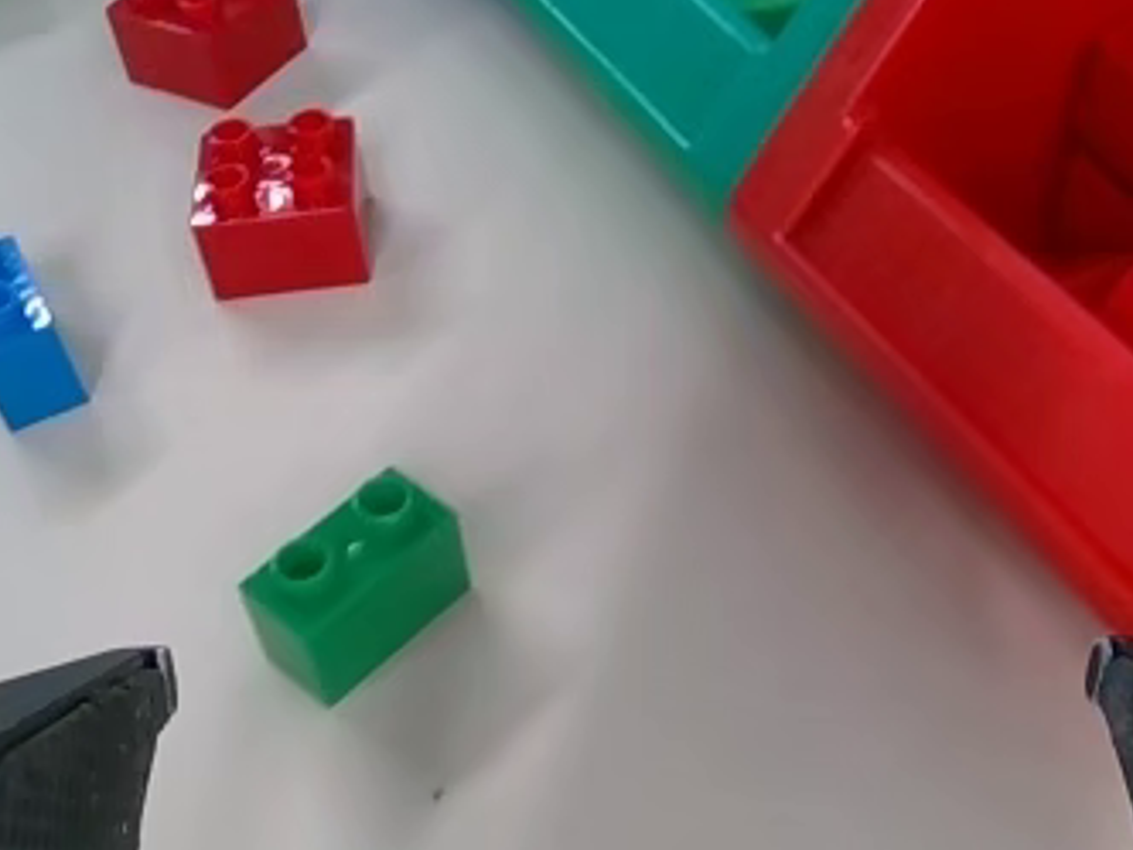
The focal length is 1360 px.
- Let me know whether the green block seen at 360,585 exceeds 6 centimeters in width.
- no
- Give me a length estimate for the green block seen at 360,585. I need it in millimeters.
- 37 millimeters
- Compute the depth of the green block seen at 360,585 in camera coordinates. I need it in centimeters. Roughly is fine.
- 20 centimeters
